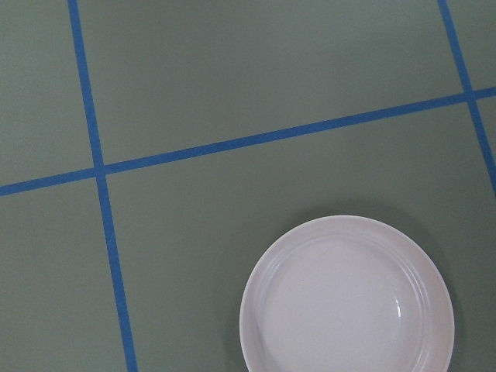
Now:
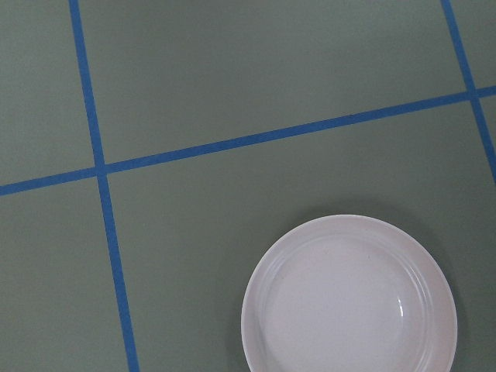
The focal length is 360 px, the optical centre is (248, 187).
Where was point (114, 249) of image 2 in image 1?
[113, 250]
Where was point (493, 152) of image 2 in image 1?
[490, 153]
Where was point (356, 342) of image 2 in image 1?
[354, 342]
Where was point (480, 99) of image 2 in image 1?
[477, 101]
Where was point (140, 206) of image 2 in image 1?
[139, 207]
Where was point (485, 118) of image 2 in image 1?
[482, 120]
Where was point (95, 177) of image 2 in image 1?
[94, 178]
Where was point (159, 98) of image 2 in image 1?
[158, 99]
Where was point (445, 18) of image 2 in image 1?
[443, 20]
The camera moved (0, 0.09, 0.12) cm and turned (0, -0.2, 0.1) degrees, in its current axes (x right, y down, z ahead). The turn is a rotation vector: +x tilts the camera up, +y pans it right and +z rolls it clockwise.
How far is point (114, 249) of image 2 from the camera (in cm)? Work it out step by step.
Match in image 1: (113, 250)
Lens distortion: small
Without the rotation = (113, 250) rotated by (0, 0.2, -0.1) degrees = (115, 250)
Disparity in x = 115 − 114 = 1 px, too small to triangulate
Depth by eye ≈ 36.6 cm
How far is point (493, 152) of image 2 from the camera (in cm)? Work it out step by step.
Match in image 1: (490, 153)
Lens distortion: small
Without the rotation = (490, 153) rotated by (0, 0.2, -0.1) degrees = (492, 152)
Disparity in x = 492 − 493 = -1 px, too small to triangulate
Depth by eye ≈ 37.9 cm
